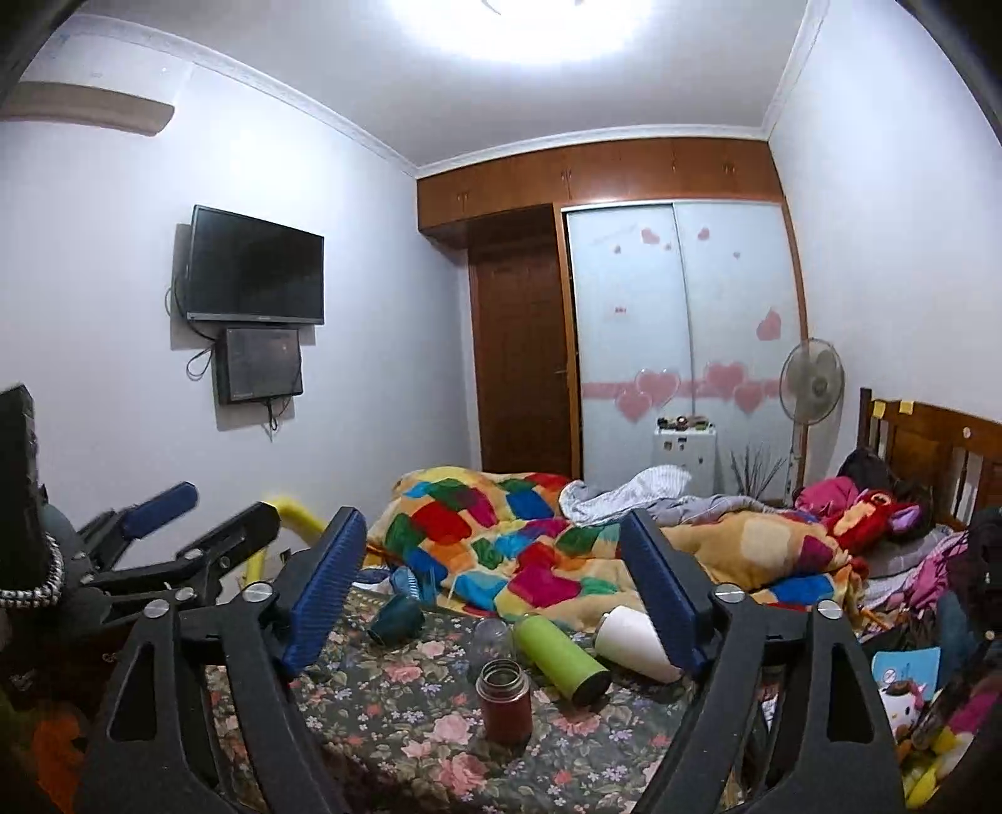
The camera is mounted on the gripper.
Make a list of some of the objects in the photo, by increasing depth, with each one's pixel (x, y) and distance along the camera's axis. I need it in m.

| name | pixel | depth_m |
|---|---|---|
| red thermos bottle | [503, 686] | 0.336 |
| green cylindrical bottle | [577, 675] | 0.403 |
| white cylindrical bottle | [626, 637] | 0.445 |
| clear plastic bottle | [491, 640] | 0.476 |
| dark teal cup | [400, 620] | 0.571 |
| colorful patchwork blanket | [503, 545] | 1.104 |
| wall-mounted television | [241, 268] | 1.222 |
| standing electric fan | [812, 377] | 1.378 |
| brown wooden door | [751, 170] | 1.701 |
| brown wooden door | [701, 164] | 1.828 |
| brown wooden door | [649, 171] | 1.974 |
| brown wooden door | [593, 172] | 2.111 |
| brown wooden door | [537, 178] | 2.254 |
| brown wooden door | [483, 189] | 2.405 |
| brown wooden door | [441, 198] | 2.528 |
| brown wooden door | [521, 355] | 3.135 |

